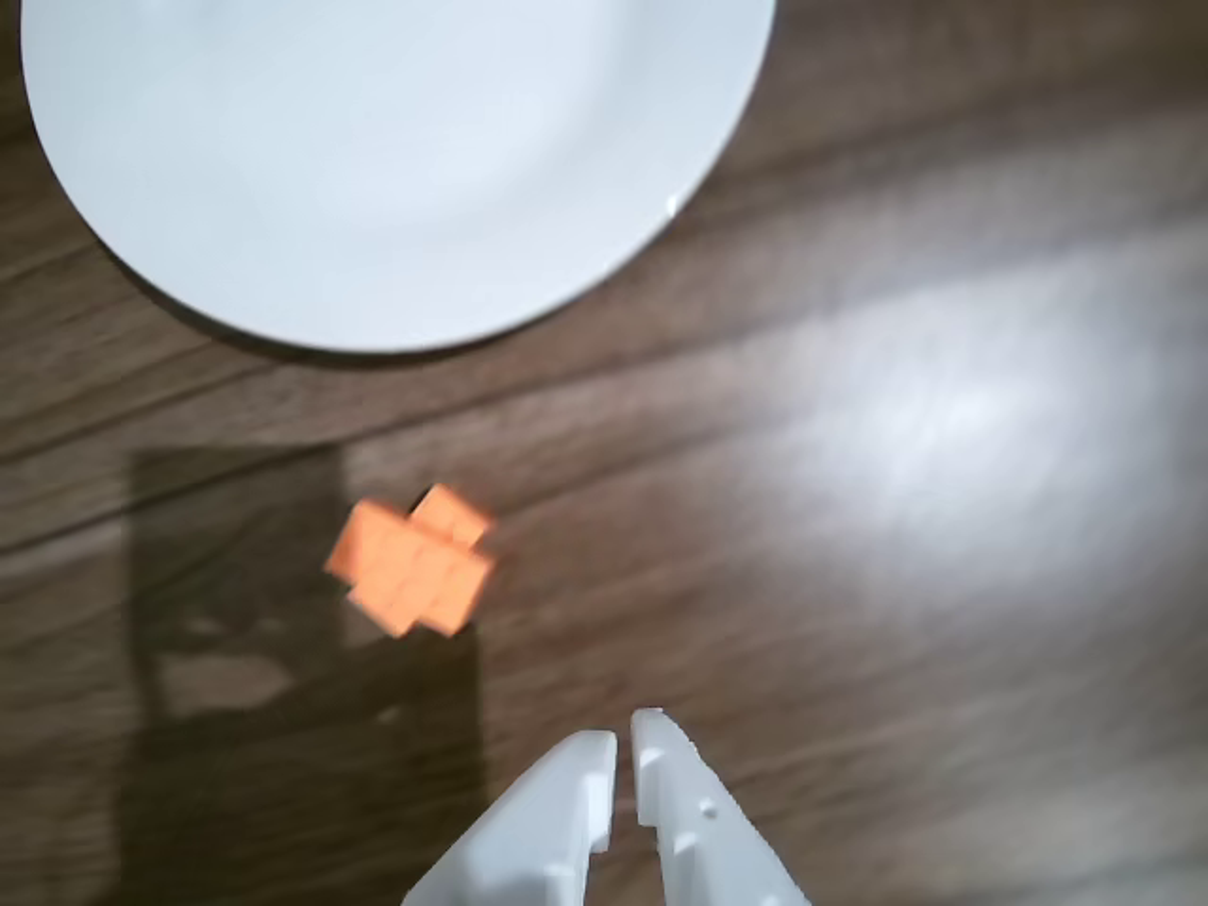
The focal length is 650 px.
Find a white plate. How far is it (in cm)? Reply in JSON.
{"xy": [378, 151], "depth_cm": 17.6}
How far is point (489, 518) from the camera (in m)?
0.17
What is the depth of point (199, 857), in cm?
17.5
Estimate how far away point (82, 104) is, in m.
0.17
